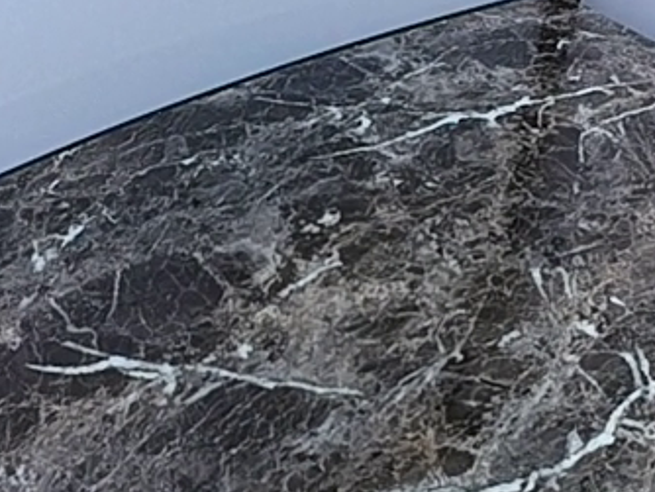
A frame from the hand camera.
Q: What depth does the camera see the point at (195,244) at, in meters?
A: Approximately 0.390 m.
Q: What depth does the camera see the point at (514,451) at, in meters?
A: Approximately 0.293 m.
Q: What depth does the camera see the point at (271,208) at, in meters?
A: Approximately 0.413 m.
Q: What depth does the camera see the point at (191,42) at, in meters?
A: Approximately 0.510 m.
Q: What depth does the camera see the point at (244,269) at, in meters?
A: Approximately 0.376 m.
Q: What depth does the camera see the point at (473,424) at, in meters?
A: Approximately 0.304 m.
